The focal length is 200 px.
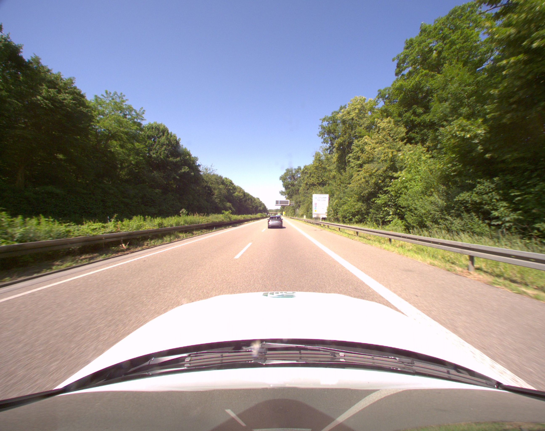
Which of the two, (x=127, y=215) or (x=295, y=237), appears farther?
(x=127, y=215)

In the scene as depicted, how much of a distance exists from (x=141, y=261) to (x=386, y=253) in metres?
8.73

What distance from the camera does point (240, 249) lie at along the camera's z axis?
29.8 ft

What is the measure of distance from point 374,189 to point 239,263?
1353cm

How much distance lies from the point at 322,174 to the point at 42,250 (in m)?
54.8

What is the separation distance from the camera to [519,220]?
6.55m

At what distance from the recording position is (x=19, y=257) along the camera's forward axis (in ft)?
18.0

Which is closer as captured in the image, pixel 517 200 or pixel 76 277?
pixel 76 277

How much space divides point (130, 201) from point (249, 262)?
117ft

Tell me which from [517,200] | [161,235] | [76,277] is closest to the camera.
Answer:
[76,277]

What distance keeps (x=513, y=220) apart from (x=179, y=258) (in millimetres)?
11261

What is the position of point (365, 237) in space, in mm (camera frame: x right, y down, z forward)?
(5388, 1394, 12301)

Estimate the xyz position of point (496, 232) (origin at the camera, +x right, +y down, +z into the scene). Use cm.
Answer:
(773, 62, 716)

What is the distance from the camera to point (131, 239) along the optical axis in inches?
373

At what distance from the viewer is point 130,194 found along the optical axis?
33.6 m

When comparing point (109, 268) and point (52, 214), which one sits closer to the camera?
point (109, 268)

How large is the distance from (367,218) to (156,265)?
1679 cm

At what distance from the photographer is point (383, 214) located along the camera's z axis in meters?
15.6

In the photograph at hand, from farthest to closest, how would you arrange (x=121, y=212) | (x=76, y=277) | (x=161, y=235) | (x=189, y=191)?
1. (x=189, y=191)
2. (x=121, y=212)
3. (x=161, y=235)
4. (x=76, y=277)

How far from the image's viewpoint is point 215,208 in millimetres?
76711

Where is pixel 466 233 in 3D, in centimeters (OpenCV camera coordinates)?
(753, 76, 808)

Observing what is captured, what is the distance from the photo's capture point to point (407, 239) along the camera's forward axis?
8.00 m

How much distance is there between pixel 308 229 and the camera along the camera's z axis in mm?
20068
